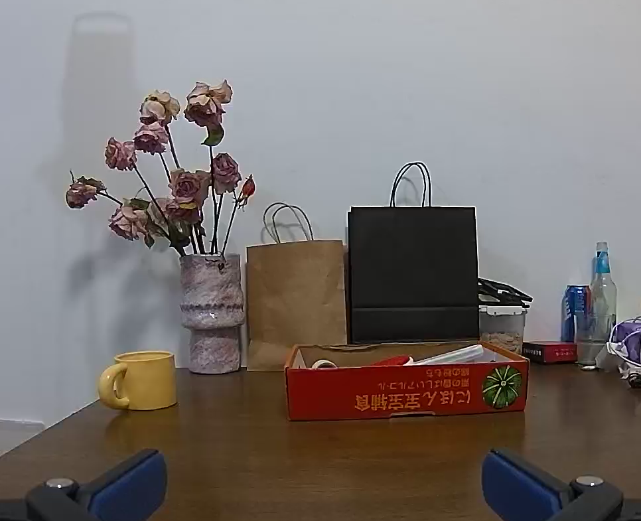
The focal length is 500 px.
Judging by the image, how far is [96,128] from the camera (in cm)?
111.3

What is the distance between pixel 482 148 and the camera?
3.550 ft

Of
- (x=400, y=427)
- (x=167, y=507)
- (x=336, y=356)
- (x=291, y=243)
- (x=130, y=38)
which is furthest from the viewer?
(x=130, y=38)

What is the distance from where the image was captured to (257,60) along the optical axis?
1106 millimetres

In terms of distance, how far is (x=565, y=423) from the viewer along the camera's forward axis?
1.806ft

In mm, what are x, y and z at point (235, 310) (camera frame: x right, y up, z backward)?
(-171, -99, -990)

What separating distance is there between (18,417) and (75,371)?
0.788ft

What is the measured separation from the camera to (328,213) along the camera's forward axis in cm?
108.6

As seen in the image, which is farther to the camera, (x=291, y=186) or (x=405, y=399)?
(x=291, y=186)

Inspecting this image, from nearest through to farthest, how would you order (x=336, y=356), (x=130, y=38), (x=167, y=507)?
(x=167, y=507) → (x=336, y=356) → (x=130, y=38)

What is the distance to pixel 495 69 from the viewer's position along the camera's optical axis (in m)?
1.088

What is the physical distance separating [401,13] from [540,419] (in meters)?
0.972

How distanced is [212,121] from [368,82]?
444 millimetres

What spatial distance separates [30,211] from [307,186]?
0.710 m

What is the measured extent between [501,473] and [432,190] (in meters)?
1.006

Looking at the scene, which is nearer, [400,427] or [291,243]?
[400,427]

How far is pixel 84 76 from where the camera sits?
3.674 ft

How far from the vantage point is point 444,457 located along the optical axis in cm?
47.1

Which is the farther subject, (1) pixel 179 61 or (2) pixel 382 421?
(1) pixel 179 61

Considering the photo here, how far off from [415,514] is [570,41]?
1221 millimetres

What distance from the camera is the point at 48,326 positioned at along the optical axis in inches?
43.18

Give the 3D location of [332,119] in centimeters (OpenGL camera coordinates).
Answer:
(2.7, 32.0, -109.4)

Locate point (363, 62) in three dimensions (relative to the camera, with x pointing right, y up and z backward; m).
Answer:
(0.097, 0.467, -1.098)
